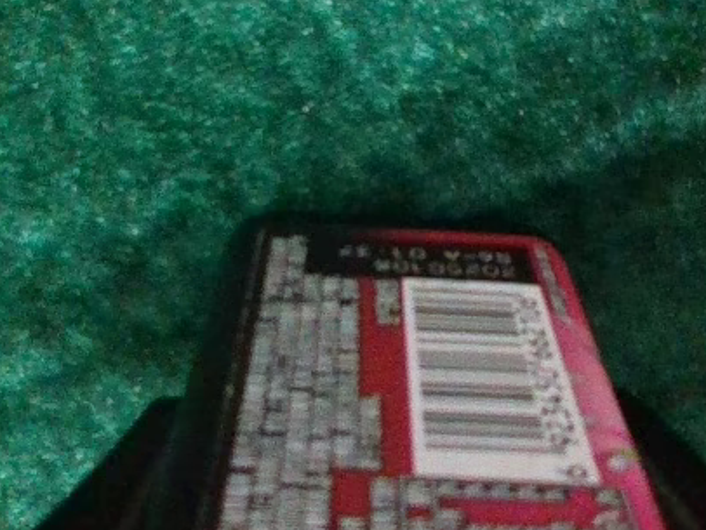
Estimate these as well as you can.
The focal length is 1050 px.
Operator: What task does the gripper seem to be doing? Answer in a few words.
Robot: Grasping or reaching for a package
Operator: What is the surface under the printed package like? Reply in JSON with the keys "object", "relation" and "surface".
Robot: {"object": "printed package", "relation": "on", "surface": "green fuzzy cloth"}
Operator: Which one's nearer, the surface at [442, 124] or the box at [430, 449]? Tell me briefly.
Robot: That would be the box at [430, 449].
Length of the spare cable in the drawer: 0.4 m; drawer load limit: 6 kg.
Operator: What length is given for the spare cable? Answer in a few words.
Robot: 0.4 m
Operator: Seen from the camera, which is farther off, the surface at [689, 461] or the surface at [607, 332]? Tell me briefly.
Robot: The surface at [607, 332] is the farther one.
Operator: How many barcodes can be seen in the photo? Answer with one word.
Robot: One
